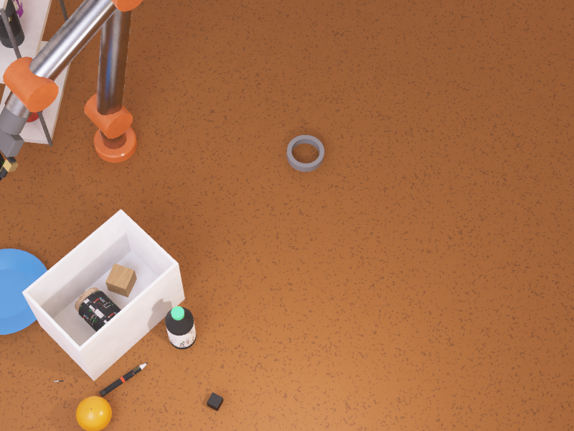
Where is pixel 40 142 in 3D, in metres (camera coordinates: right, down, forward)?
(-0.663, -0.196, 2.773)

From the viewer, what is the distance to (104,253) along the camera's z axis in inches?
99.53

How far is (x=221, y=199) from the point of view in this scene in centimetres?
271.3

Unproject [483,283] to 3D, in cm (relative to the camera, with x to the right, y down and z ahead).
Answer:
(50.1, 17.2, 262.1)

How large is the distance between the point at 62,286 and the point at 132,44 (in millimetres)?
806

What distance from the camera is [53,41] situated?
7.468 feet

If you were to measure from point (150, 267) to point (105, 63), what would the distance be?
1.717 feet

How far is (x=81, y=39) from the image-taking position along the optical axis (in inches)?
89.57

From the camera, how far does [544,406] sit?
8.139ft

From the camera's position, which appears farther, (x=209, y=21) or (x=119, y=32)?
(x=209, y=21)

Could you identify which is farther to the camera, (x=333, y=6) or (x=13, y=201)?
(x=333, y=6)

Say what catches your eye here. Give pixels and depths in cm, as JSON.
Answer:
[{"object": "cube", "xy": [121, 280], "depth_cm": 254.3}, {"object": "bottle", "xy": [181, 327], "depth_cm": 241.5}]

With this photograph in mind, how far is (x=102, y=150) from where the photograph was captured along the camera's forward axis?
273.1 centimetres

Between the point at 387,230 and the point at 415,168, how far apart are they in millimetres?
203

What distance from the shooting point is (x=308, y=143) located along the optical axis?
2791mm

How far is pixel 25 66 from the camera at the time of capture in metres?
2.287

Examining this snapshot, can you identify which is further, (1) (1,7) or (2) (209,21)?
(2) (209,21)

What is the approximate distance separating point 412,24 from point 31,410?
1.502 meters
